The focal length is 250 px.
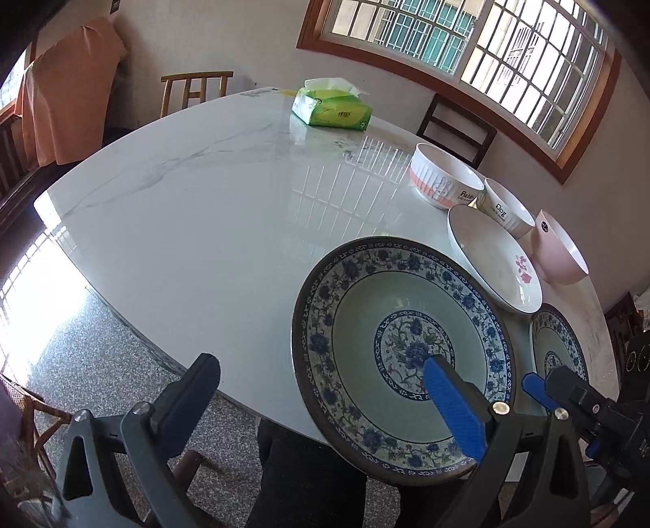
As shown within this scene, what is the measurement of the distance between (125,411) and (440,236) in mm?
975

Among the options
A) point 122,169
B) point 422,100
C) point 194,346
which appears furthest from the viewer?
point 422,100

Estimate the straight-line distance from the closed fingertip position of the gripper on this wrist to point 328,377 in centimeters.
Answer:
2.2

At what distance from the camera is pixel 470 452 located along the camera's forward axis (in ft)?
0.185

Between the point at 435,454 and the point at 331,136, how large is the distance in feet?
1.455

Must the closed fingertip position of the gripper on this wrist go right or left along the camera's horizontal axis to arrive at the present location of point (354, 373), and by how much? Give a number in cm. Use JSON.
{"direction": "right", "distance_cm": 2.1}

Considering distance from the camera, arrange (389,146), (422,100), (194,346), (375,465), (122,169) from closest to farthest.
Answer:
1. (375,465)
2. (194,346)
3. (122,169)
4. (389,146)
5. (422,100)

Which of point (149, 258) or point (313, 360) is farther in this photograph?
point (149, 258)

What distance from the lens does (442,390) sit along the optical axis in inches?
3.42

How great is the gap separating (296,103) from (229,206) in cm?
32.8

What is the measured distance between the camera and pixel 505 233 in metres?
0.286

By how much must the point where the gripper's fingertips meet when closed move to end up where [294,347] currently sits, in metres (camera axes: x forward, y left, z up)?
(0.001, 0.014, -0.001)

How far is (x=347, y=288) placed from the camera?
180 millimetres

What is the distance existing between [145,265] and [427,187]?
1.052 ft

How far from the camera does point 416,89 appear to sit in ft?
2.617

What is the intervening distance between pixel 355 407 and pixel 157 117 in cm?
202.8

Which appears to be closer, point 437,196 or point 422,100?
point 437,196

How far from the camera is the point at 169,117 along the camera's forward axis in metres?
0.331

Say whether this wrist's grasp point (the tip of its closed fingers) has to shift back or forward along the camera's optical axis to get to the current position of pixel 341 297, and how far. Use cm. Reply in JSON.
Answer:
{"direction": "forward", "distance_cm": 4.4}

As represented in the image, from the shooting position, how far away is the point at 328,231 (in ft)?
0.741

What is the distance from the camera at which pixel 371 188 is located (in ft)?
0.966

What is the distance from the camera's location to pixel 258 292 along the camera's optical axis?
0.172 meters

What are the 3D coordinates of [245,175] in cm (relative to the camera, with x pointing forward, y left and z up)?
(25.2, 8.4, 11.8)

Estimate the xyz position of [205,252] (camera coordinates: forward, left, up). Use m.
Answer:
(0.180, 0.090, 0.022)

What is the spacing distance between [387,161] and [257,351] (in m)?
0.360

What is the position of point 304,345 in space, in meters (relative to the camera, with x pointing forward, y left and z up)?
(0.137, 0.009, -0.036)

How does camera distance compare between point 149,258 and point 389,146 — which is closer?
point 149,258
